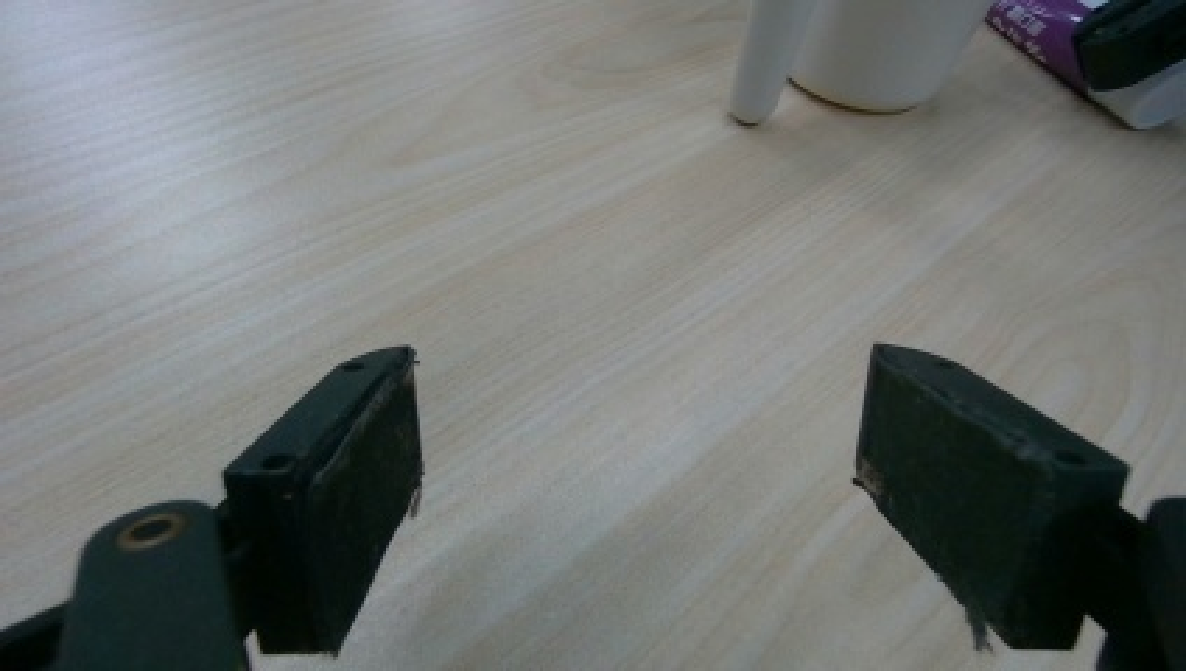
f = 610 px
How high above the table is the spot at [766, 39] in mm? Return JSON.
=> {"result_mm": 33}
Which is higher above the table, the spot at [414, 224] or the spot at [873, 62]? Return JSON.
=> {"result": "spot at [873, 62]"}
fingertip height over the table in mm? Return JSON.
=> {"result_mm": 35}
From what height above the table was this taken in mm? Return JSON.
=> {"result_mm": 129}
